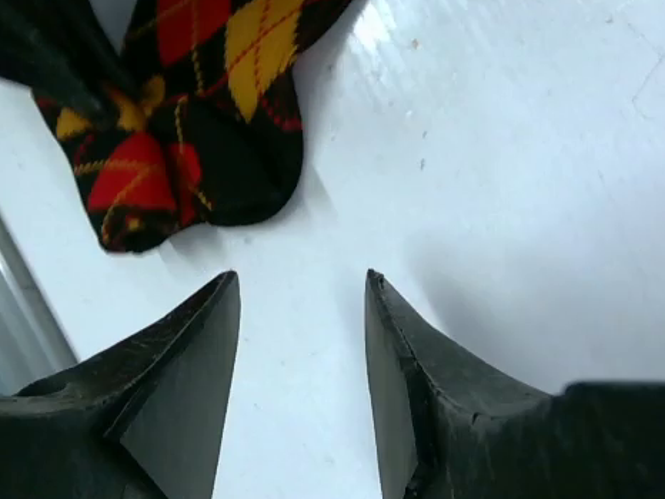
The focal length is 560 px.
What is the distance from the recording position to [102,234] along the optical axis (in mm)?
213

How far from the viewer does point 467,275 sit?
0.640 feet

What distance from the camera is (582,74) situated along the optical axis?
0.533ft

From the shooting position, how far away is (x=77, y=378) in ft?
0.267

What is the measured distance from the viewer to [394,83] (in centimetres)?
18.6

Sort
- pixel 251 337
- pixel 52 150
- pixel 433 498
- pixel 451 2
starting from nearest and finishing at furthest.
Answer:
1. pixel 433 498
2. pixel 451 2
3. pixel 251 337
4. pixel 52 150

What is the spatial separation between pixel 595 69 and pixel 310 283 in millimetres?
125

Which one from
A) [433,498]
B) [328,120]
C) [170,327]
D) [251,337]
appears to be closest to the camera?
[433,498]

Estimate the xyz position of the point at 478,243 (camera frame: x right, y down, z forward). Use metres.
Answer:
(0.049, -0.002, 0.190)

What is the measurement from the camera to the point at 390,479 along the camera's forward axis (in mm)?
102

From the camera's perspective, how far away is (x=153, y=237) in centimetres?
21.4

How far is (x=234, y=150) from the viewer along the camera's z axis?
20.4 centimetres

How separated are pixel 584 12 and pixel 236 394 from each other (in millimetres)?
204

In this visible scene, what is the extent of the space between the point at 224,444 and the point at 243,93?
16.6cm

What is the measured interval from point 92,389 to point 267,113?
14.0 cm

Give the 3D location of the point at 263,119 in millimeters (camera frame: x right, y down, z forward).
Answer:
(-25, -47, 200)

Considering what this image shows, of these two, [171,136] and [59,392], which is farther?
[171,136]

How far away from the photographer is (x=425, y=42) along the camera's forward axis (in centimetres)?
17.8

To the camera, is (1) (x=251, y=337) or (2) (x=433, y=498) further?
(1) (x=251, y=337)

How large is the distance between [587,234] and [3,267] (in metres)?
0.291

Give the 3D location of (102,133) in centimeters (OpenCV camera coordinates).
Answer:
(-9.0, -4.5, 21.3)

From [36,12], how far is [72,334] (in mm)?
185

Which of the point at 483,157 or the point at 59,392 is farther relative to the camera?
the point at 483,157
